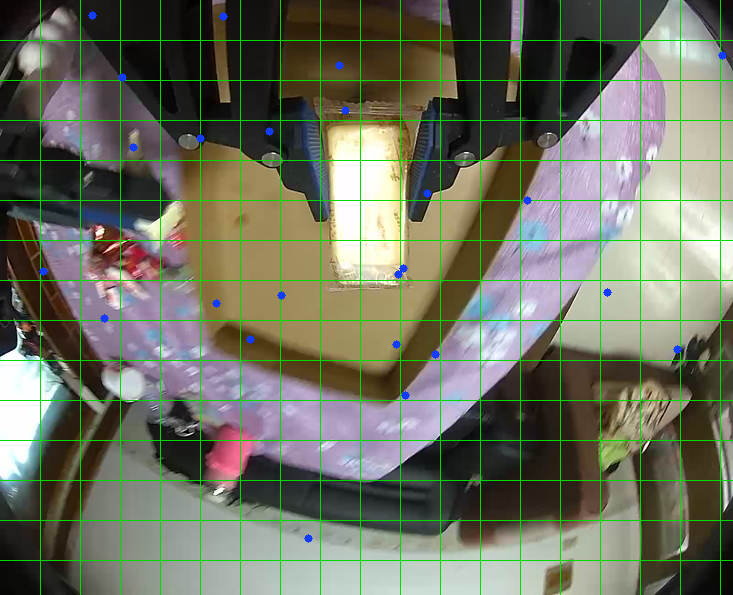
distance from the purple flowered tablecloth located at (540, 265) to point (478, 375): 5.6 inches
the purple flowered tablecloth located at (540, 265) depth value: 7.1 inches
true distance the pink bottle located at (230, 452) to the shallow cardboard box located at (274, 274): 19.6 inches
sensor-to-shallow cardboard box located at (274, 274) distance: 9.4 inches
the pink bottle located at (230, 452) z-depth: 19.0 inches
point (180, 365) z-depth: 15.2 inches
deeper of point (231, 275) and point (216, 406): Point (216, 406)
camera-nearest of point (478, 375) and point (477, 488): Point (478, 375)
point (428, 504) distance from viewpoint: 45.8 inches
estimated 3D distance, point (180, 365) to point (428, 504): 57.2 inches
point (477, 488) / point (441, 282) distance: 64.4 inches
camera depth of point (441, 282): 8.4 inches
